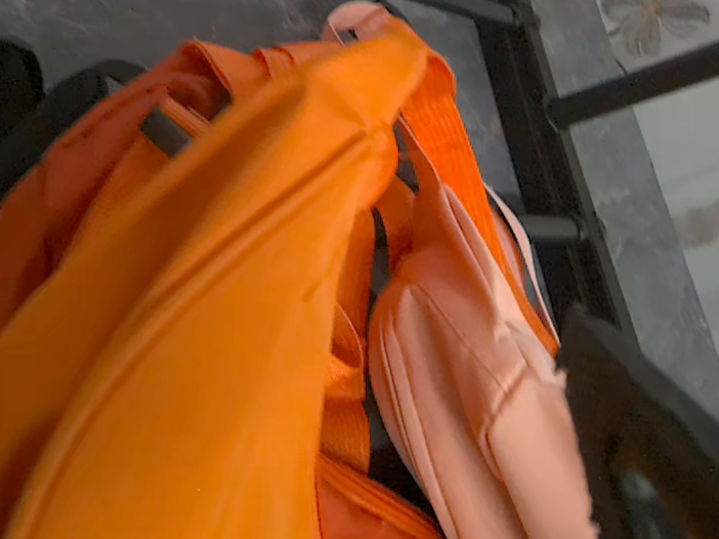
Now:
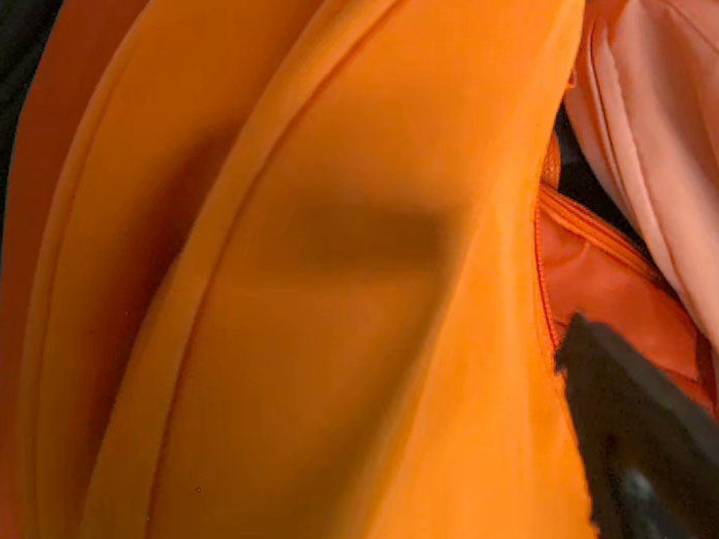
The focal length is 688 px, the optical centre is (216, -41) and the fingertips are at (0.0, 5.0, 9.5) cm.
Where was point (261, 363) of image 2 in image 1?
out of view
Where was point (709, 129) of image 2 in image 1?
[464, 404]
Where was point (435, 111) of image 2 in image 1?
[190, 413]
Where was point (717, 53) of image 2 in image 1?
[458, 338]
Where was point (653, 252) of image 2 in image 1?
[444, 527]
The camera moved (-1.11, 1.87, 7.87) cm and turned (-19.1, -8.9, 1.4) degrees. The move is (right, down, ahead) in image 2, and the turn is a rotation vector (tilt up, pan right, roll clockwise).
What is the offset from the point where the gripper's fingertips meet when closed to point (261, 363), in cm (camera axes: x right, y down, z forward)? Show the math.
In image 1: out of view, so can't triangulate
Depth ≈ 9.8 cm
Right of the camera ≈ 0.6 cm
Down from the camera ≈ 5.4 cm
Offset = (right, down, depth) − fingertips = (0.6, 5.4, 9.8) − (0.0, 5.0, 9.5) = (0.6, 0.4, 0.3) cm
Between the fingers? yes
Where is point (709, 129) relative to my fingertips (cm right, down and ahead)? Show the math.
In image 1: (464, 404)
Lens distortion: small
With the camera's turn undone = (464, 404) rotated by (19.1, 8.9, -1.4) degrees = (555, 139)
Parallax in x = 555 − 709 = -154 px
Pixels from centre = 555 − 216 = 339 px
Depth = (focal length × move right − pixels from centre × move ahead) / parallax = (688 × (-1.11) − 339 × 7.87) / (-154) = (-763.68 − 2667.93) / (-154) = -3431.61 / (-154) = 22.3 cm
Right of the camera ≈ 16.0 cm
Down from the camera ≈ 5.2 cm
Offset = (right, down, depth) − fingertips = (16.0, 5.2, 22.3) − (0.0, 5.0, 9.5) = (16.0, 0.2, 12.8) cm
Between the fingers? no
